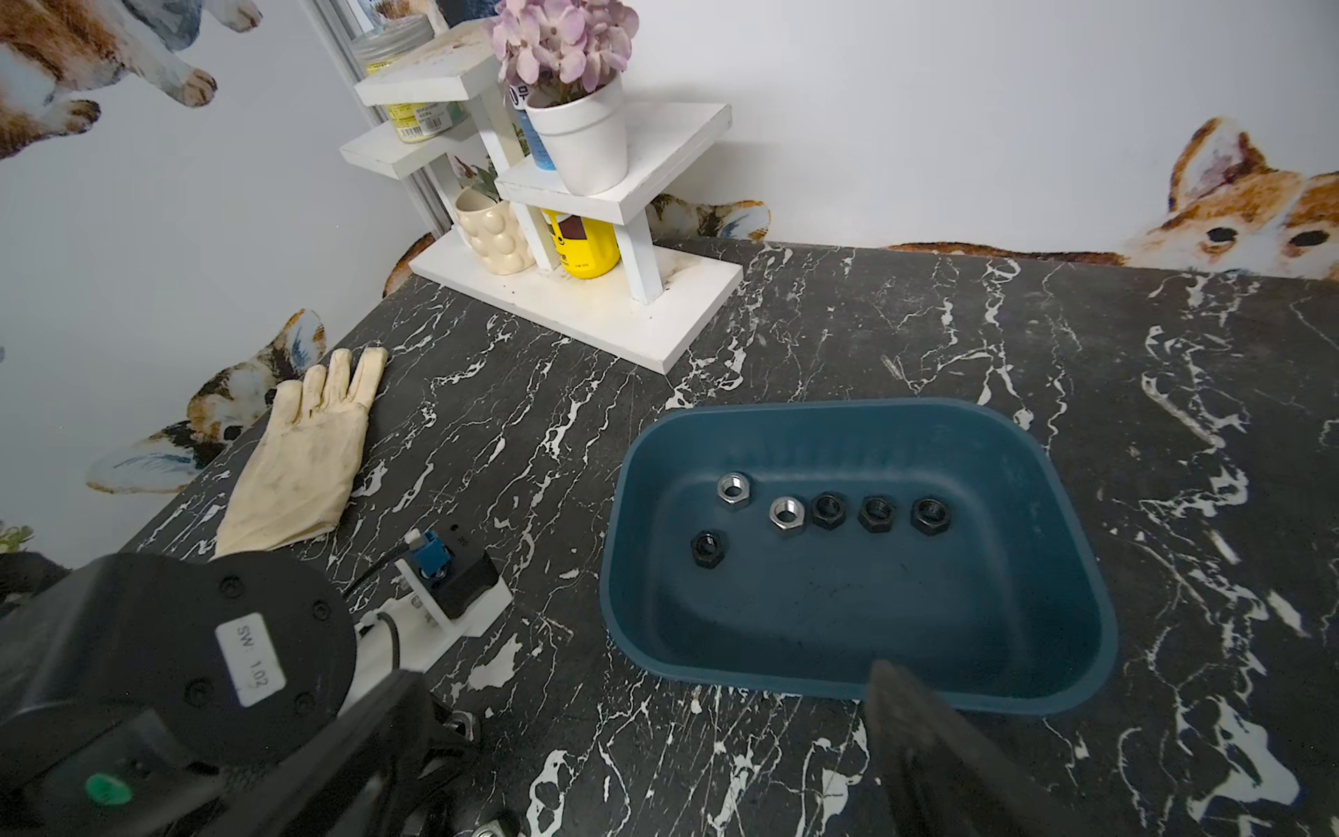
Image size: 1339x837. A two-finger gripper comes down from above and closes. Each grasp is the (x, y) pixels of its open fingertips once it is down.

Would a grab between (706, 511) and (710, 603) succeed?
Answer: Yes

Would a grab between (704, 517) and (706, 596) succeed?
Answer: Yes

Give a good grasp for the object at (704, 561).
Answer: [[680, 563], [737, 545]]

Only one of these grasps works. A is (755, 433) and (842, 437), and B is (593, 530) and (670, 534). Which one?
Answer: B

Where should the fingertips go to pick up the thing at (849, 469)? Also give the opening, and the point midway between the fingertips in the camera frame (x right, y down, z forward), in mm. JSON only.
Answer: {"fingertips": [[833, 741], [836, 669]], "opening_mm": 31, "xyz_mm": [93, 132, 236]}

